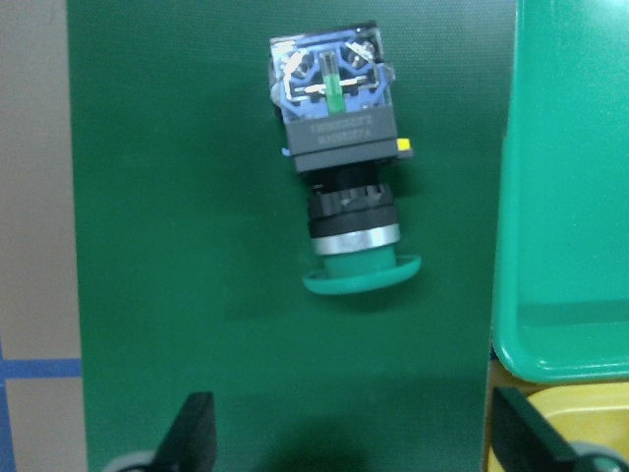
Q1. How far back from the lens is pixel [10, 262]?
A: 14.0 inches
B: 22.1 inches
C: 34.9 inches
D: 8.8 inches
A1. D

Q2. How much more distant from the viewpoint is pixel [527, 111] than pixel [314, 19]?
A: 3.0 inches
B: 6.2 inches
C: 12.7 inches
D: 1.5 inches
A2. A

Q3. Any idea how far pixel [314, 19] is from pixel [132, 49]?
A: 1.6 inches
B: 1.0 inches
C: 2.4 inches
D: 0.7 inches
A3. C

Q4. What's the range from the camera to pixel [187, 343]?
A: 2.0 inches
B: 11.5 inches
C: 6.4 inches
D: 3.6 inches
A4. C

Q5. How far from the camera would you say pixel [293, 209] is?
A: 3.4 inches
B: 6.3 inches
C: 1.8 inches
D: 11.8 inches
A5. B

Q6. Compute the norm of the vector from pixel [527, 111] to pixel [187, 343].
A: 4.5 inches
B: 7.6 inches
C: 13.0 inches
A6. B

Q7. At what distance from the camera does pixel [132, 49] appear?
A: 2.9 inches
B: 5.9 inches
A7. B

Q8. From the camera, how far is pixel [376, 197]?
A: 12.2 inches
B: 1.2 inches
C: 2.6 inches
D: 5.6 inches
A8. D

